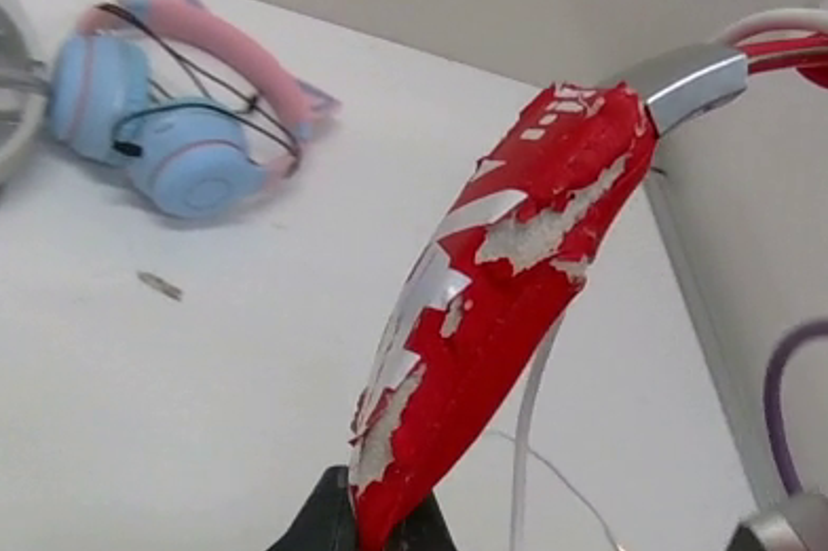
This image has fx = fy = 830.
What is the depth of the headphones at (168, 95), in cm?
53.2
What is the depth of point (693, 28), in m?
0.860
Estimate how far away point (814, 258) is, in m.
0.849
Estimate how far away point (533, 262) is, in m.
0.104
